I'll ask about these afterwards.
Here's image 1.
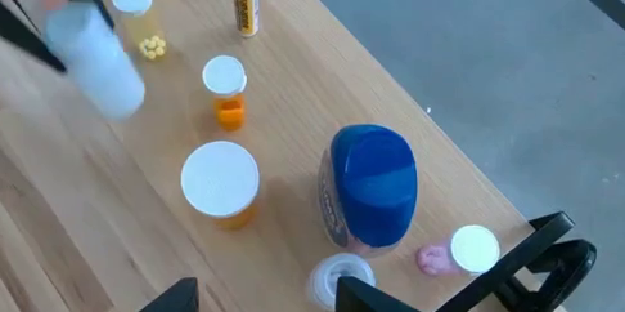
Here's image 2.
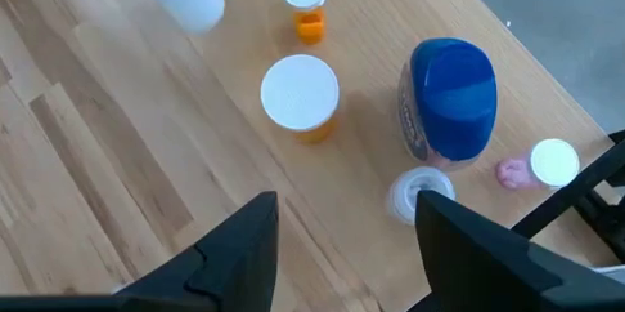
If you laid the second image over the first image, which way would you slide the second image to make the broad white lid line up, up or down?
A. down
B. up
A.
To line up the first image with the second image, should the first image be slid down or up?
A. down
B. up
B.
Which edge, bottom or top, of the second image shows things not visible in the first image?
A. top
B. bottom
B.
